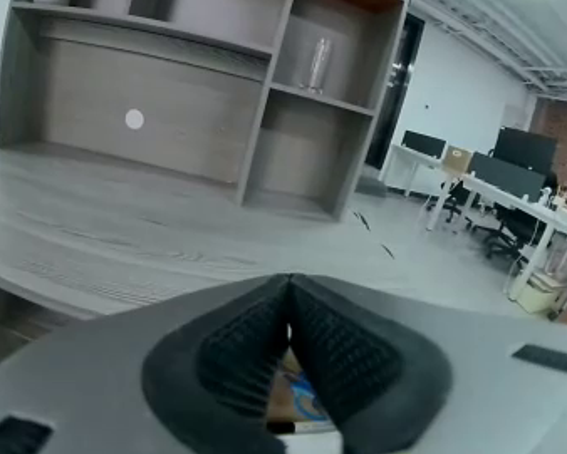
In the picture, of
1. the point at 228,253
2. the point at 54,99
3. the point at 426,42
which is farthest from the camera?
the point at 426,42

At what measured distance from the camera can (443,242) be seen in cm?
250.9

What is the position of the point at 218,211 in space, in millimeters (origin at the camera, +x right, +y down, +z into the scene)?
(-131, -28, 508)

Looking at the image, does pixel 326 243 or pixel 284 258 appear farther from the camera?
pixel 326 243

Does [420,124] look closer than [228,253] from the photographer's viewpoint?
No

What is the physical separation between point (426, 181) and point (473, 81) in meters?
1.836

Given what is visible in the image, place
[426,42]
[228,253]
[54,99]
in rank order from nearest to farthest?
[228,253], [54,99], [426,42]

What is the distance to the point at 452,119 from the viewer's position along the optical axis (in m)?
3.239

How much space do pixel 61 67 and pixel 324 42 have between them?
66.9cm

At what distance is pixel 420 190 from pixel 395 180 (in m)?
0.515

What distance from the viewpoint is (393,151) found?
3.330m

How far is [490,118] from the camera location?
3.296 meters

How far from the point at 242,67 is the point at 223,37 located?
13.2 centimetres

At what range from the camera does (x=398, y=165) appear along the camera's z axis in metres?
3.427

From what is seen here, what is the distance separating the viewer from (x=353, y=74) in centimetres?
55.2

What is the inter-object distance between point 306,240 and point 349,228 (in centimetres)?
14.6

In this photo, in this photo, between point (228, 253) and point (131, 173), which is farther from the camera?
point (131, 173)

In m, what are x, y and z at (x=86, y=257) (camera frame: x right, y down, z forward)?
(-0.257, 0.054, 0.295)

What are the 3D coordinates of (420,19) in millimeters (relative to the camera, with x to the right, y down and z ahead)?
(1949, -2749, 2418)

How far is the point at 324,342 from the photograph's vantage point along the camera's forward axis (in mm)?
98

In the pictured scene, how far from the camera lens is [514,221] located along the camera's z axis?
6.755 feet

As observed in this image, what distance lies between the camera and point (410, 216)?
300.2cm

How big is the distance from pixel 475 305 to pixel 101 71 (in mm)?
2361
